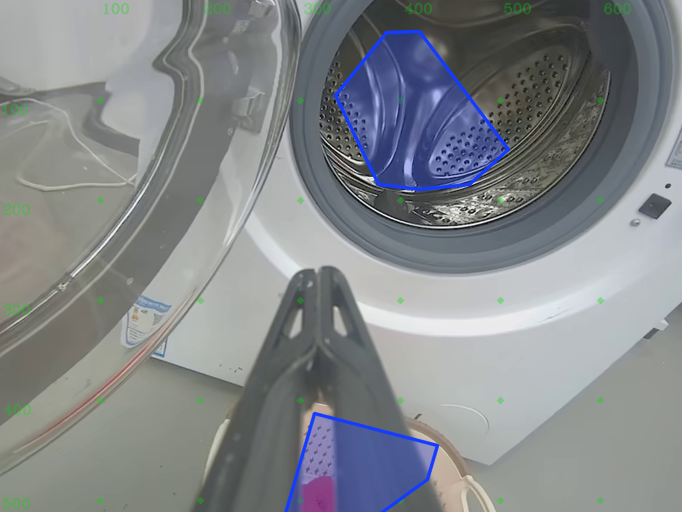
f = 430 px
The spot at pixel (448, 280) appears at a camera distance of 20.3 inches.
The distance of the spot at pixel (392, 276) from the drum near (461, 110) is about 16.1 inches.
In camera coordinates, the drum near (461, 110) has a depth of 30.5 inches.
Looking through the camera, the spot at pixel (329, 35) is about 15.0 inches away.
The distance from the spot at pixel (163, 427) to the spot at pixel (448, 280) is 17.0 inches.
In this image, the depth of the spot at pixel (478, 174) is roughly 31.3 inches.
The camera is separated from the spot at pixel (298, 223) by 19.4 inches.
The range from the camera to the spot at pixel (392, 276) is 20.4 inches.
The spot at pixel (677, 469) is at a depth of 34.9 inches.
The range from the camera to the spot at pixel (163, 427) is 23.0 inches.
